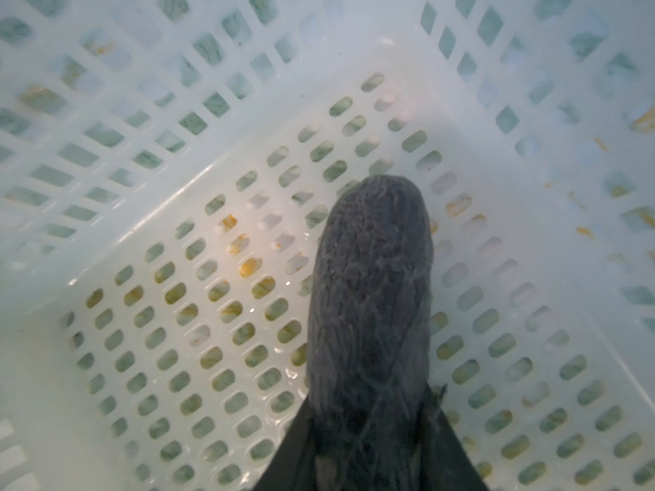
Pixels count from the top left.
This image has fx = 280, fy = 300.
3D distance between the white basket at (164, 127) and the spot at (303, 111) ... 1.9 inches
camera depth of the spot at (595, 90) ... 2.6 inches
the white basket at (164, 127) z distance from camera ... 3.9 inches
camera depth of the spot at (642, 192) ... 2.7 inches
